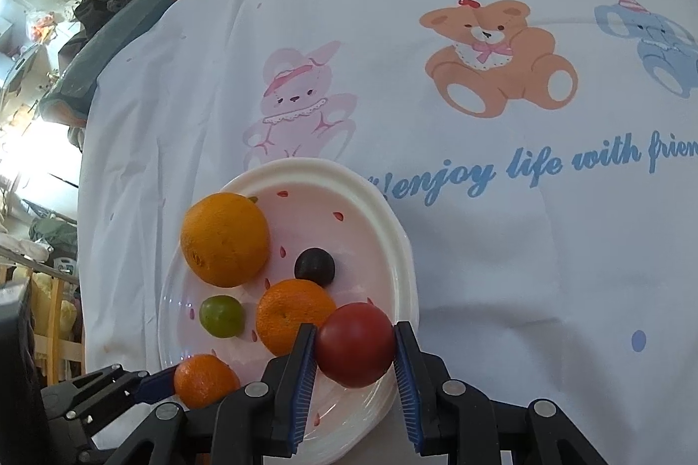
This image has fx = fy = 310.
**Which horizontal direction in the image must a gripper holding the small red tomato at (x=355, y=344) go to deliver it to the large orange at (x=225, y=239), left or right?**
Left

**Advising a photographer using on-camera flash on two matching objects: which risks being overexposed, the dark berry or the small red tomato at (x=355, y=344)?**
The small red tomato

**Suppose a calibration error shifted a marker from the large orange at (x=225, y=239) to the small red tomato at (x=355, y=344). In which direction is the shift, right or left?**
Right

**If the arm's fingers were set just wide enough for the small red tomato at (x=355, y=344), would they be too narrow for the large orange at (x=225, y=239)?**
Yes

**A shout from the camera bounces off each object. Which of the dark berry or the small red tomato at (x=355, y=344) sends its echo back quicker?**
The small red tomato

